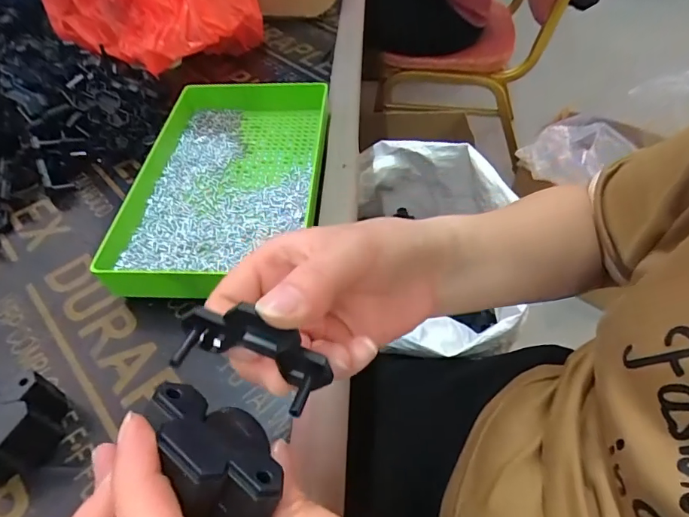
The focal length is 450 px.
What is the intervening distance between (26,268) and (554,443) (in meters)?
0.417

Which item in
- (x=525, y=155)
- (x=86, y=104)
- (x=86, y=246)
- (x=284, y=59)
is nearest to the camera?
(x=86, y=246)

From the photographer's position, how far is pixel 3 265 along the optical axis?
37.3 centimetres

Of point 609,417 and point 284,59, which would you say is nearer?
point 609,417

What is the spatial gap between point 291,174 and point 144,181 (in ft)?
0.416

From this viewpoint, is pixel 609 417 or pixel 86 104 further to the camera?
pixel 86 104

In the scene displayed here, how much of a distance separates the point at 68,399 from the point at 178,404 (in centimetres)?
18.3

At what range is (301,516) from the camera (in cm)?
16.0

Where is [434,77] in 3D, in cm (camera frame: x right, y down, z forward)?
(22.8, -46.0, 114.5)

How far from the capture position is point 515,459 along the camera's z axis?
0.990 ft

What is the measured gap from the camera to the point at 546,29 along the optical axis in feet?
3.595

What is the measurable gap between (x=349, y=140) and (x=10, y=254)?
1.396 feet

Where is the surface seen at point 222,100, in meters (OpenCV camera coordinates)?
(-0.125, -0.161, 0.465)

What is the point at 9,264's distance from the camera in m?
0.374

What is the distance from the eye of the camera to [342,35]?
616 mm

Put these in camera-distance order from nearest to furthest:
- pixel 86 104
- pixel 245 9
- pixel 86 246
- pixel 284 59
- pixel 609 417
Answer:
1. pixel 609 417
2. pixel 86 246
3. pixel 86 104
4. pixel 245 9
5. pixel 284 59

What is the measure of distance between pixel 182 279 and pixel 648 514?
293mm

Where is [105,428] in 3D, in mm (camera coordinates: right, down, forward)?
(-149, 106, 285)

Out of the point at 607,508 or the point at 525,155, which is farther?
the point at 525,155

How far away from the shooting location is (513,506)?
0.928 ft

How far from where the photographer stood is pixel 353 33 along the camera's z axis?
622mm

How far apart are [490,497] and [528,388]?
3.61 inches

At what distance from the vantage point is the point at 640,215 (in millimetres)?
283
